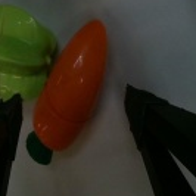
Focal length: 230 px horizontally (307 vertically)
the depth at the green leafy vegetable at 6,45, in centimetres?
Looks like 15 centimetres.

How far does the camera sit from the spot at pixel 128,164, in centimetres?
18 centimetres.

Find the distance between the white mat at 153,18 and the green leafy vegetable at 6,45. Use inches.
Looks like 4 inches.

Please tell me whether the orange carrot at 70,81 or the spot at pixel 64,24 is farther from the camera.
The spot at pixel 64,24, it's more distant.

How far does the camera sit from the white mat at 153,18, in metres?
Roughly 0.16 metres from the viewpoint.

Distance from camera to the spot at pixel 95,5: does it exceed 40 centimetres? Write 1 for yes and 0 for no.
0

